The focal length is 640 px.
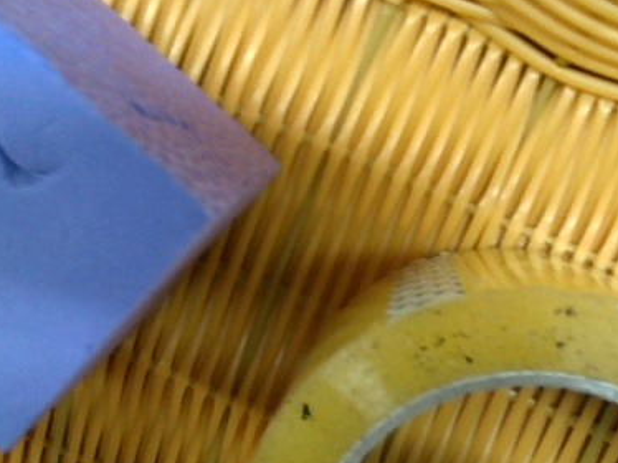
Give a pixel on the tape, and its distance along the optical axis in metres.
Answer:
(532, 348), 0.109 metres

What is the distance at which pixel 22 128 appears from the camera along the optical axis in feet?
0.320

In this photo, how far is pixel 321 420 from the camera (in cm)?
11.6

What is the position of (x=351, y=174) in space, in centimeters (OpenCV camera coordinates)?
(1.0, -1.3, 15.2)

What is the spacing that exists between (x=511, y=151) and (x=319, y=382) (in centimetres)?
7.0

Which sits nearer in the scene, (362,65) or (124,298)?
(124,298)

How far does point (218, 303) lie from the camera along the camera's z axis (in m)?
0.161

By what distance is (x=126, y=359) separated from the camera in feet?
0.545

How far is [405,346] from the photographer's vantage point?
0.367 feet

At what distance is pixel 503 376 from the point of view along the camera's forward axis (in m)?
0.110

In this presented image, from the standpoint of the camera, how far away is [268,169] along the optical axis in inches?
5.61

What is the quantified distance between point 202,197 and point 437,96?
68 millimetres

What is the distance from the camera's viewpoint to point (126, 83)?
11.8 centimetres

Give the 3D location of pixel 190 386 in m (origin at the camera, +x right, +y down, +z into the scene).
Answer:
(-0.031, 0.040, 0.165)

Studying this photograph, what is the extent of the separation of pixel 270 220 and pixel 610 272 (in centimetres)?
8.1

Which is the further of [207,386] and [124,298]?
[207,386]

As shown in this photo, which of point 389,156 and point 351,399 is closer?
point 351,399
